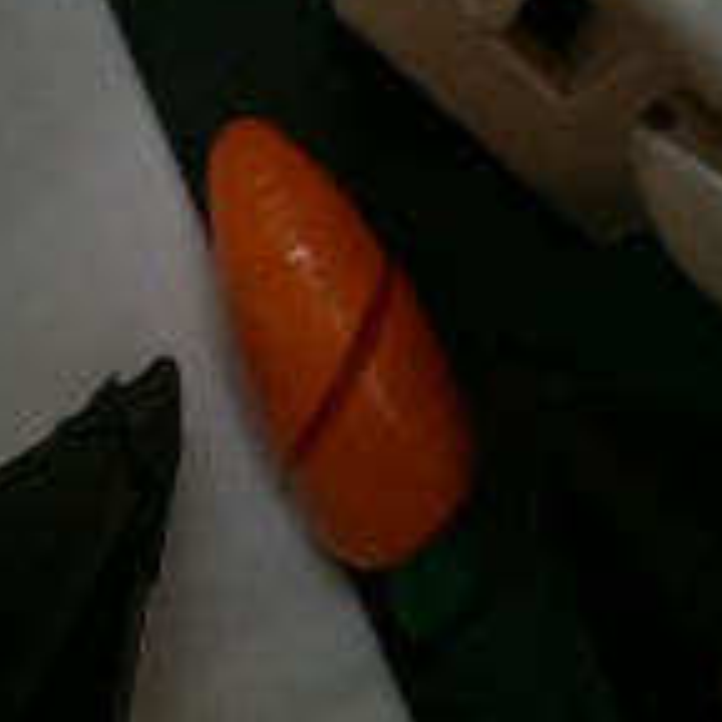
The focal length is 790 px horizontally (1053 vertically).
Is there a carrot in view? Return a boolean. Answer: True
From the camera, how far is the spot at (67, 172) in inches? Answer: 6.4
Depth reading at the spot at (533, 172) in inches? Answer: 6.9
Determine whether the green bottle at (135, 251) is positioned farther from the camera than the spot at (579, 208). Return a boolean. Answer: No green bottle visible.
